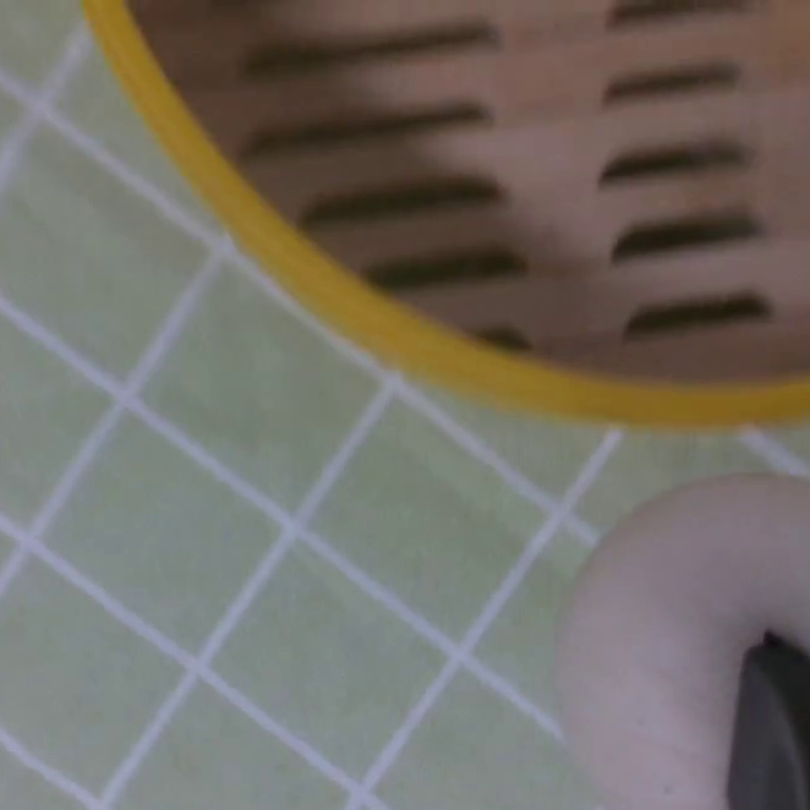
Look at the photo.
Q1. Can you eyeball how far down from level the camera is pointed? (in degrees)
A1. approx. 89 deg

